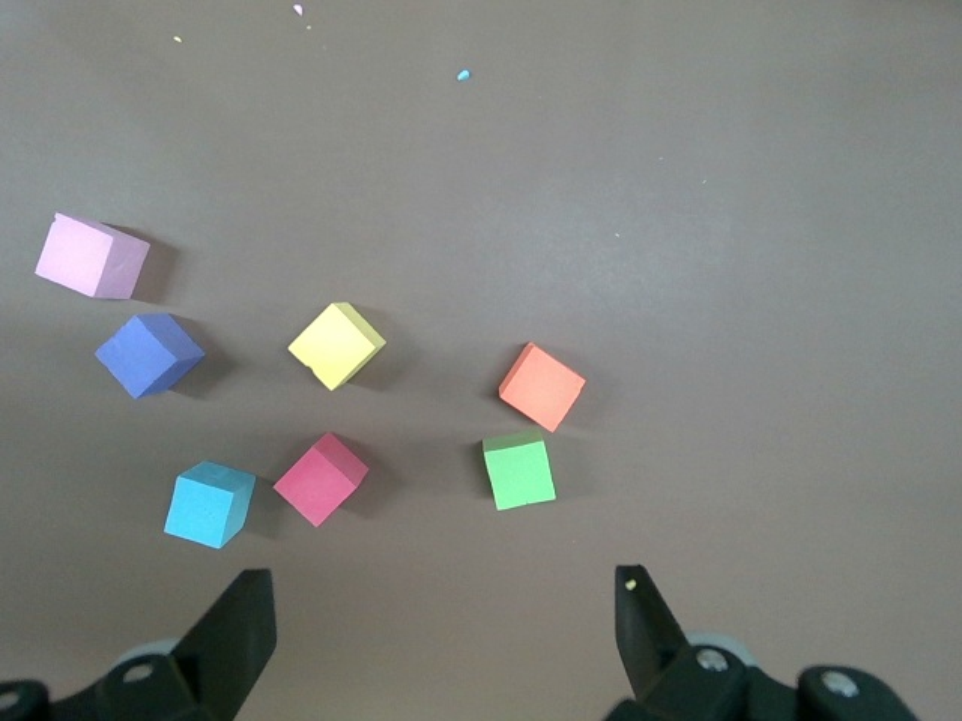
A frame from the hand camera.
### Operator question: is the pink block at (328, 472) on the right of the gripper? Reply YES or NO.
NO

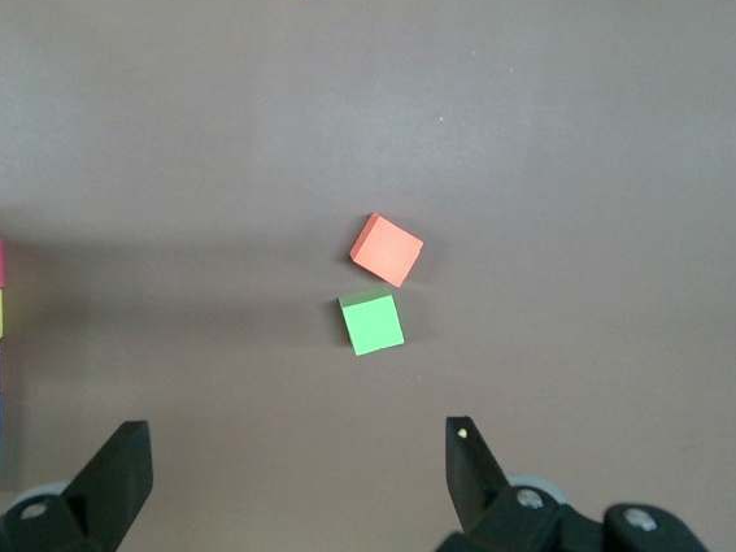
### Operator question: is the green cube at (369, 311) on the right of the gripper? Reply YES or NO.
YES

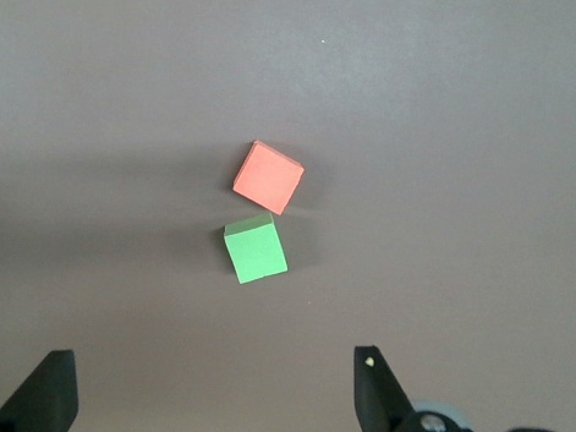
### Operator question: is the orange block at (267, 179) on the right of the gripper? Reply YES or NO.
YES

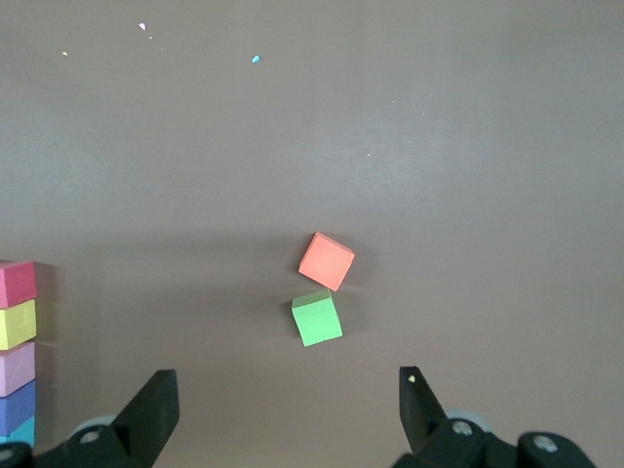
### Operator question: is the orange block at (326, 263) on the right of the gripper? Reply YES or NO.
YES

